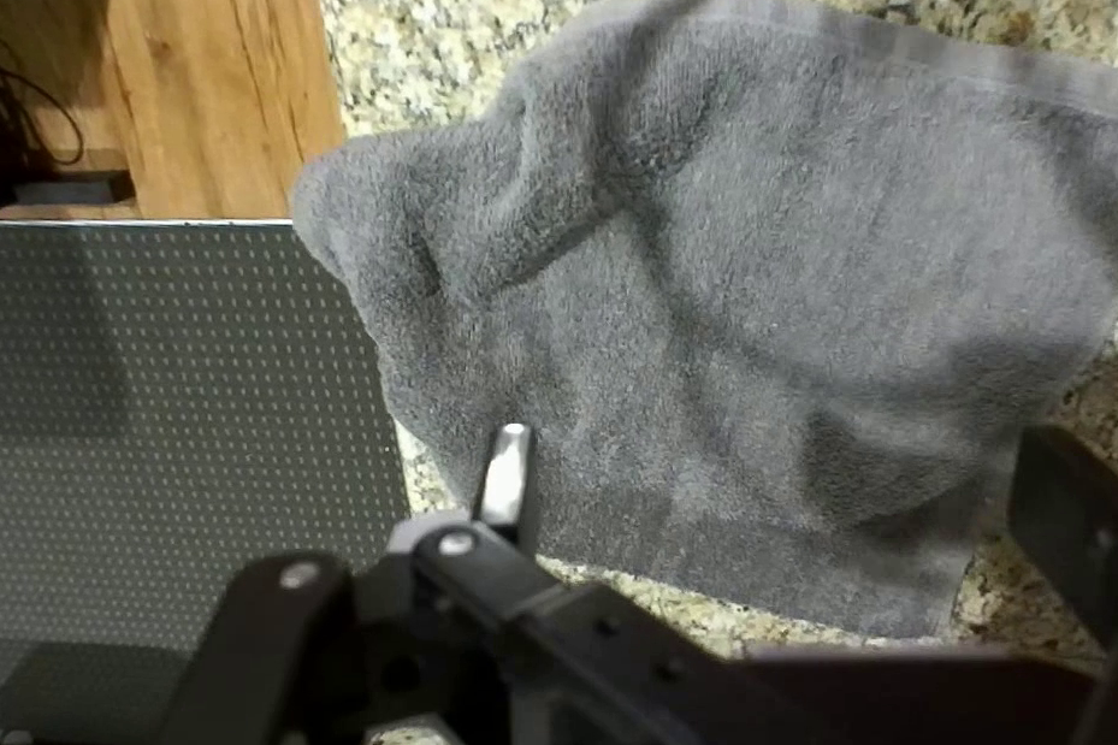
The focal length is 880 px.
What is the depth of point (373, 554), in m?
1.624
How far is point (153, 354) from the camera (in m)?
1.476
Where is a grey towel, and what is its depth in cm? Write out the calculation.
Location: (756, 266)
Opposite edges: (292, 198), (1072, 375)
Apparent size = √((1072 − 292)² + (375 − 198)²) = 800 px
Physical size ≈ 36.2 cm
Depth = focal length × physical size / apparent size = 880 × 36.2 / 800 = 39.8 cm
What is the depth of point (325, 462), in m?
1.541
